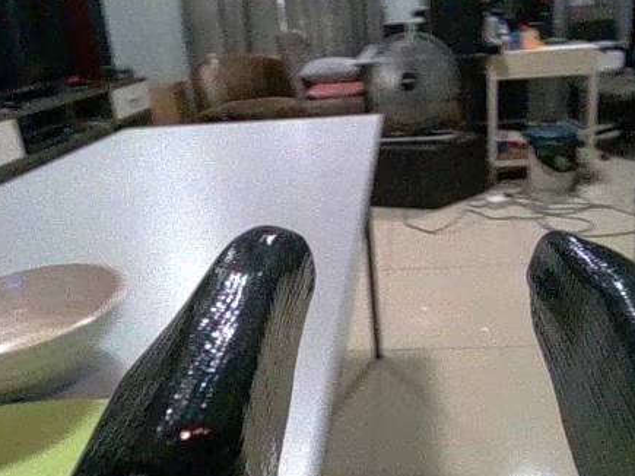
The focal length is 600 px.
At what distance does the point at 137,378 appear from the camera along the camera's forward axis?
7.0 cm

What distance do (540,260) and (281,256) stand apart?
0.143ft

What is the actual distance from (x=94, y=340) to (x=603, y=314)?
394 mm

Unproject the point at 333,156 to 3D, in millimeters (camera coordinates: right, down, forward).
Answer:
(28, -132, 974)

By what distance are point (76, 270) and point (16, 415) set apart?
5.42 inches

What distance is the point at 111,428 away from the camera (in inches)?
2.57

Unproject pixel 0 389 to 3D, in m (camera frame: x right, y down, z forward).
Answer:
(-0.204, 0.098, 0.413)

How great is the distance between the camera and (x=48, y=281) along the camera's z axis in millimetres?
510

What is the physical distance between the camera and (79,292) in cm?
50.7

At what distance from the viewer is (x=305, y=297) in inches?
4.12

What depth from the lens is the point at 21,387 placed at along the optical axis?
416 mm

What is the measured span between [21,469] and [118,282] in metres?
0.16

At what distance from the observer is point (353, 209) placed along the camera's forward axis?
73.9cm

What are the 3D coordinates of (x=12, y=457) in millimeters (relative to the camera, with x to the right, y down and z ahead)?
(-176, 127, 372)

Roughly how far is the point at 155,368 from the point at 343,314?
0.44 meters

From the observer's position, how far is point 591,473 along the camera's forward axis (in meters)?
0.08

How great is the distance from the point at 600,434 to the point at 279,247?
51 millimetres

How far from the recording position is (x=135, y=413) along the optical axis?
0.212ft
